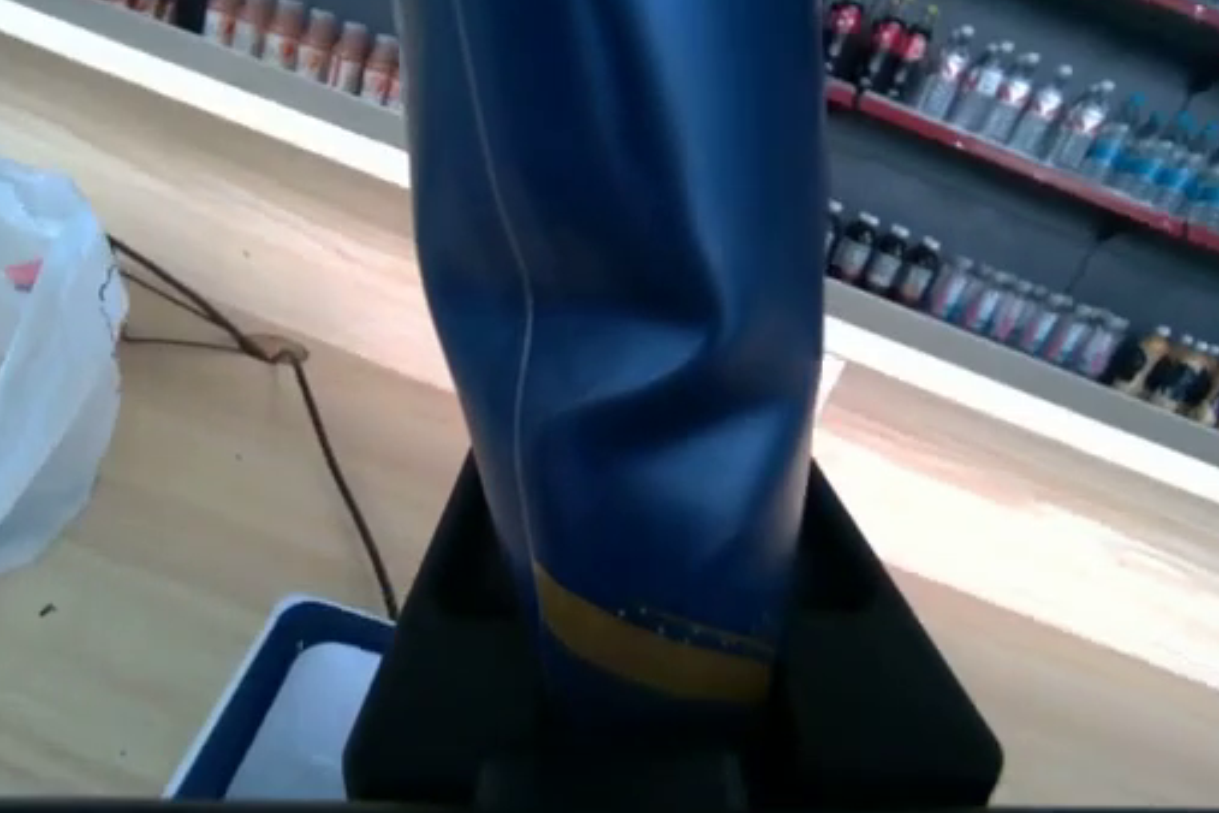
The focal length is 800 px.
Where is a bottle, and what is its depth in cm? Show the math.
Location: (1044, 107)
Edges: (1022, 152), (1065, 66)
Size in pixels = √((1065 - 1022)² + (152 - 66)²) = 96 px
Physical size ≈ 21.5 cm
Depth = focal length × physical size / size in pixels = 800 × 21.5 / 96 = 179.2 cm
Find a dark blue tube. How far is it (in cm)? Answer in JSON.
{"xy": [623, 337], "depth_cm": 5.6}
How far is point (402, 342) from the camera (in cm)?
63.4
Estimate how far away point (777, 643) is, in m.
0.073
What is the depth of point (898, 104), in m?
1.765
